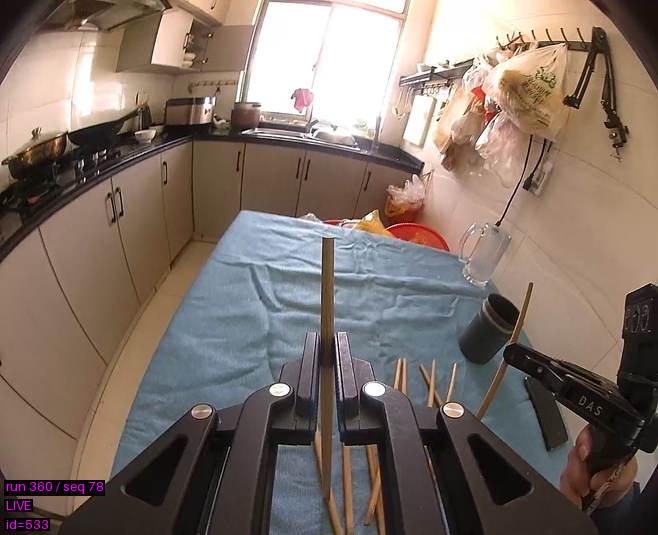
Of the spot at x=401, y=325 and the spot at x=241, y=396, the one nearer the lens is the spot at x=241, y=396.
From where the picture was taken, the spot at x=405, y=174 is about 141.9 centimetres away.
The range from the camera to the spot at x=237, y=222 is 55.4 centimetres.
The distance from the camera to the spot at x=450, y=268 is 61.5 centimetres.
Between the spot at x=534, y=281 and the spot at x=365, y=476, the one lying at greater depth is the spot at x=534, y=281.
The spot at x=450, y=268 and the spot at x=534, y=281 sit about 28.3 centimetres from each other.
